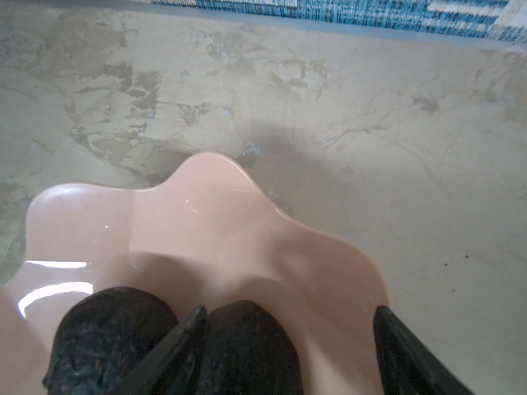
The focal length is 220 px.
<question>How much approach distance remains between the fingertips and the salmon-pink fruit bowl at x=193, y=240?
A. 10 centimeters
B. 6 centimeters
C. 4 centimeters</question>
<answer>B.</answer>
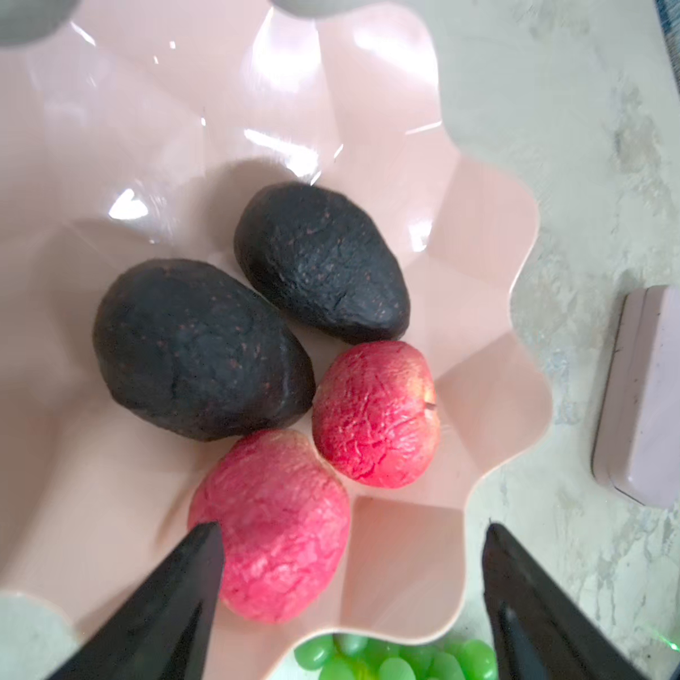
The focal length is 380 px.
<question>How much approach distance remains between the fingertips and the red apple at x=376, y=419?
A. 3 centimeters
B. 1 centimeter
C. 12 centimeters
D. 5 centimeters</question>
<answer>D.</answer>
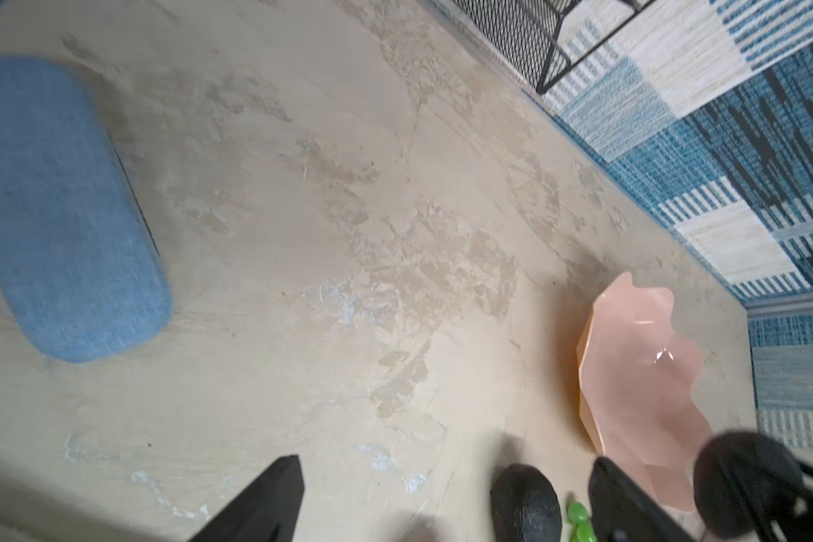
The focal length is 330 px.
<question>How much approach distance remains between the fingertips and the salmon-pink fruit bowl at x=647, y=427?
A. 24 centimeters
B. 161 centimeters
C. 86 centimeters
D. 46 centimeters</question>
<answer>A.</answer>
